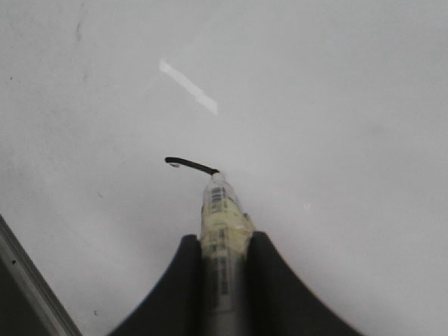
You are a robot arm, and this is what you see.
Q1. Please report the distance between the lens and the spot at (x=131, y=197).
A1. roughly 21.9 cm

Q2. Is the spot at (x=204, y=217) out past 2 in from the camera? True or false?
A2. true

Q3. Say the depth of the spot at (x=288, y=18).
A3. roughly 17.4 cm

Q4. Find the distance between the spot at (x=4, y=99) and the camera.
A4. roughly 27.4 cm

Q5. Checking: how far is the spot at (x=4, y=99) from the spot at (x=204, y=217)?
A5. roughly 23.4 cm

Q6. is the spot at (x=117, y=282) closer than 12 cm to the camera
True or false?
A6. false

